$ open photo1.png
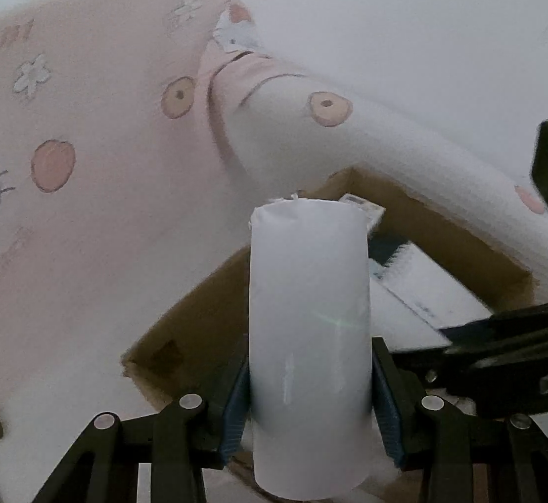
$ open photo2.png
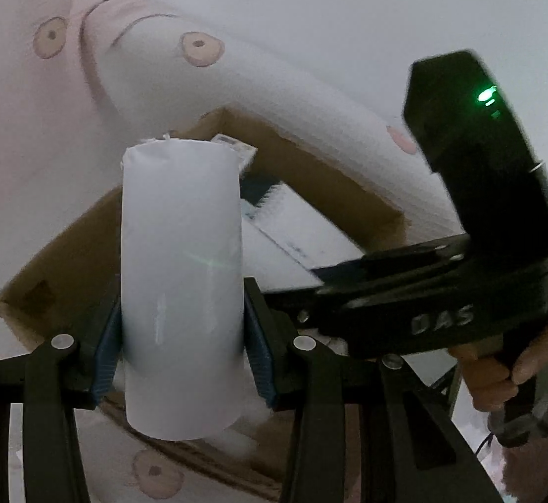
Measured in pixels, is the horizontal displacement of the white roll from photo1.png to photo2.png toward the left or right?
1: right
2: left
2: left
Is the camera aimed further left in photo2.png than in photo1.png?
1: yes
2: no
2: no
